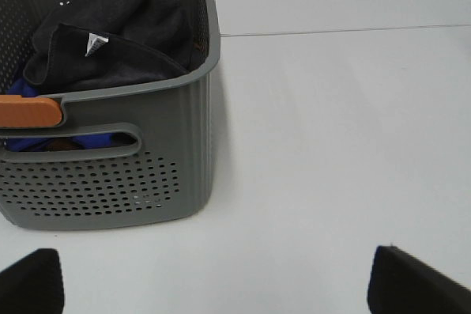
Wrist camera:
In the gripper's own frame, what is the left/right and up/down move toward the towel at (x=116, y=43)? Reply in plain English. You point straight at the towel after moving 11.3cm left and 5.0cm up.
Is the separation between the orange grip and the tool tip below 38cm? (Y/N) Y
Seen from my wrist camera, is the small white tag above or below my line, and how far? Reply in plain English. To line the gripper up with the small white tag in its own frame, it must move 5.1cm up.
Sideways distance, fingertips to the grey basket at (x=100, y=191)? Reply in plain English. The left/right gap between the gripper fingers and the grey basket measures 10.5cm left.
